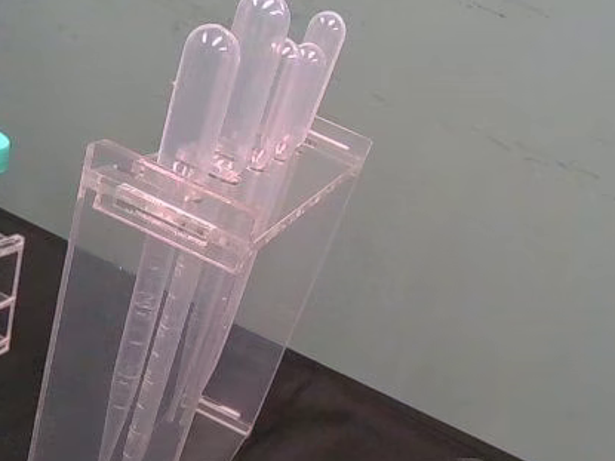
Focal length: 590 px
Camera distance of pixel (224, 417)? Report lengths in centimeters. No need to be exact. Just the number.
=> 35
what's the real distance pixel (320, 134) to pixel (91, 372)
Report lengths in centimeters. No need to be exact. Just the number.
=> 15
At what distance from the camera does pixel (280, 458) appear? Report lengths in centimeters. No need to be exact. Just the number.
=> 33
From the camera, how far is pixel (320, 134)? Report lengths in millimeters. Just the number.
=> 274
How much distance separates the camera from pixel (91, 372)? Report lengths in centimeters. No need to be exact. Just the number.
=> 17
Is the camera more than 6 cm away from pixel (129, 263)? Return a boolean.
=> true
